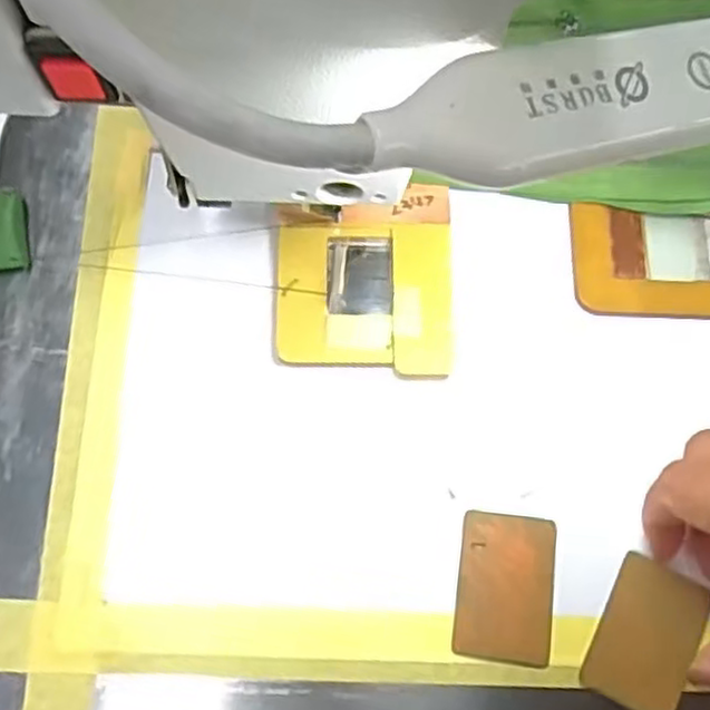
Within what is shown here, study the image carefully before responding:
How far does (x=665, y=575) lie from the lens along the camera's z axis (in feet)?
0.942

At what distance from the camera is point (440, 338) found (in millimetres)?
310

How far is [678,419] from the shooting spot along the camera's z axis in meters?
0.310

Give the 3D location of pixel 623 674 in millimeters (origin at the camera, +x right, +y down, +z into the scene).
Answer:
(97, 115, 278)

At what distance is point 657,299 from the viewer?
32.1 cm

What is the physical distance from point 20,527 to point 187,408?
7.4 centimetres

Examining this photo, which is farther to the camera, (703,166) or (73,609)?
(703,166)

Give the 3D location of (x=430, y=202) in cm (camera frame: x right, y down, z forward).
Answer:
(3.2, -6.4, 32.5)

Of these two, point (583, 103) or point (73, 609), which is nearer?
point (583, 103)

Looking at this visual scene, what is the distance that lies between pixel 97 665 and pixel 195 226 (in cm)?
17.5

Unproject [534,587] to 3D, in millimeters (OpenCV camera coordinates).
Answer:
(66, 86, 285)

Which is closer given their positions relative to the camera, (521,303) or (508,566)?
(508,566)

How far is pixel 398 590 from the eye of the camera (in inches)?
11.36

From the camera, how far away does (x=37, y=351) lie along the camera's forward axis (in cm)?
30.6

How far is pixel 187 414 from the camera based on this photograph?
301mm

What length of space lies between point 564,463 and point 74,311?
205mm

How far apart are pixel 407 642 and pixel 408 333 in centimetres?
11.6

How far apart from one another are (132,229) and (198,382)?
7.5 cm

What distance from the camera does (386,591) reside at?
289 millimetres

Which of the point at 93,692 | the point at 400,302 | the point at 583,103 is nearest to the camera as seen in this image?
the point at 583,103

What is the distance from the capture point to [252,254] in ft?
1.062

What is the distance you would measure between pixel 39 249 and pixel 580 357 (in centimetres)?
22.6

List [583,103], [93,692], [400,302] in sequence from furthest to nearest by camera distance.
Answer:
1. [400,302]
2. [93,692]
3. [583,103]
